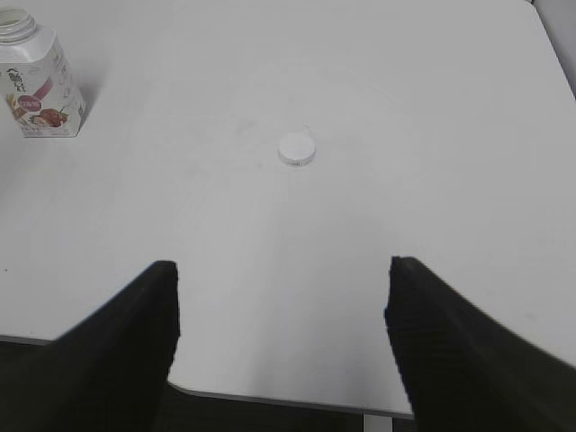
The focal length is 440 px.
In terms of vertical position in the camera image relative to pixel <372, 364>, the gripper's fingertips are further up.
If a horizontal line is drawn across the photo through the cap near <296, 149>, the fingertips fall below it.
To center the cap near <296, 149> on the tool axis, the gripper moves 17 mm right and 69 mm down.
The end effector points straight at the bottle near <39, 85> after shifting 215 mm left and 1 mm up.
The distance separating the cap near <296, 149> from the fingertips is 344 mm.
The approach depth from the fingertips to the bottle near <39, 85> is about 312 mm.
